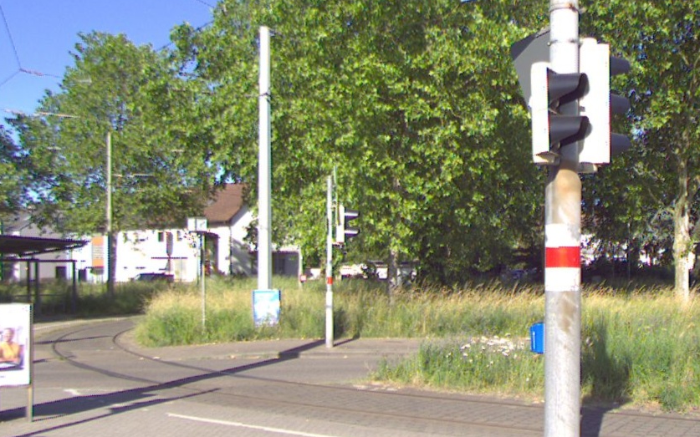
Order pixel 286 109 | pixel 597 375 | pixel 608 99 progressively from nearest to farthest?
pixel 608 99 < pixel 597 375 < pixel 286 109

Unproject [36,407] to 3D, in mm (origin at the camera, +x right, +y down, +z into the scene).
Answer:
(-3664, 2157, 10107)

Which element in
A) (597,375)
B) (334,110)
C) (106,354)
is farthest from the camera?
(334,110)

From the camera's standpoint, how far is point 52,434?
8338 millimetres

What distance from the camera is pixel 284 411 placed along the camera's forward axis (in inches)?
376

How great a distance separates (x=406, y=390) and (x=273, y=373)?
10.3 ft

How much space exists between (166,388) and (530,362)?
5080mm

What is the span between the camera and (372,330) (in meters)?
19.8

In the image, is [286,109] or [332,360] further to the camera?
[286,109]

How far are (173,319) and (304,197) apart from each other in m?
10.9

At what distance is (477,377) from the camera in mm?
11488

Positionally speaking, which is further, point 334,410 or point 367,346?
point 367,346

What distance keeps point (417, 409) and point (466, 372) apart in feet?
7.44

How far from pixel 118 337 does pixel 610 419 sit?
1616 centimetres

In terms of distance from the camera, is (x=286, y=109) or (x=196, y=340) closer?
(x=196, y=340)

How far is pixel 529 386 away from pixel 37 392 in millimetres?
6560

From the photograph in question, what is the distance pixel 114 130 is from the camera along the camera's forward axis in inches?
1986

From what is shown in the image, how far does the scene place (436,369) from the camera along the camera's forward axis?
473 inches

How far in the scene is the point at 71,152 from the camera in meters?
49.7

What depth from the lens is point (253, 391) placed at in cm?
1156

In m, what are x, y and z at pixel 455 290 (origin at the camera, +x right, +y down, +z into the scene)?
(2.74, 1.80, 21.26)

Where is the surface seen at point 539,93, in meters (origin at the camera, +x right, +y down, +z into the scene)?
(1.24, -0.79, 5.41)

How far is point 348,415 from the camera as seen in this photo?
9161 millimetres
